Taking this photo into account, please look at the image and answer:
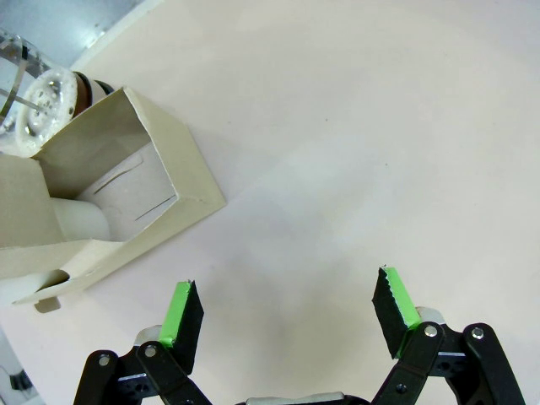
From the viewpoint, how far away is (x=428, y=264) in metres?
0.223

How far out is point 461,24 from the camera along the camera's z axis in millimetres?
226

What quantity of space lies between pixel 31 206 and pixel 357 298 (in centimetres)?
23.7

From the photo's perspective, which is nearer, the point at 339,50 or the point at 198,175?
the point at 198,175

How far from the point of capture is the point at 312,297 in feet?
0.767

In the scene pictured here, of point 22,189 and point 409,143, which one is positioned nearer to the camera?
point 22,189

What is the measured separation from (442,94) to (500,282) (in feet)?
0.575

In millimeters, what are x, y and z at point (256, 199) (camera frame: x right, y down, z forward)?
(-11, -6, 244)

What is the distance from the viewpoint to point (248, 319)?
0.785ft

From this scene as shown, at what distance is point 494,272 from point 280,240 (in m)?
0.193

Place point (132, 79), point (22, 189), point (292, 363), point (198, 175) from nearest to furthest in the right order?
point (22, 189), point (198, 175), point (292, 363), point (132, 79)

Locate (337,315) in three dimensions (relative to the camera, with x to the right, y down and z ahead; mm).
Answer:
(54, 86, 230)

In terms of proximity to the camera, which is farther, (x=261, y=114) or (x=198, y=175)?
(x=261, y=114)

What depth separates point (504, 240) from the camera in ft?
0.700

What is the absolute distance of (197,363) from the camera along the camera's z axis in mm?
243

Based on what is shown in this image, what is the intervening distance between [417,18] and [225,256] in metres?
0.286

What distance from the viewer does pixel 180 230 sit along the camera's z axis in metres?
0.237

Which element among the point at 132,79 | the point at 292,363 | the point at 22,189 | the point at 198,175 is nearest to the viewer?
the point at 22,189

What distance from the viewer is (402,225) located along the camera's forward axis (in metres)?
0.227

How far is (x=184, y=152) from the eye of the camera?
0.669 feet

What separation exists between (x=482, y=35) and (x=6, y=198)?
41.0 centimetres

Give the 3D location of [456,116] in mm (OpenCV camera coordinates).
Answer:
(163, -79, 225)

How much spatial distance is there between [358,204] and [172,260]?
0.526 feet
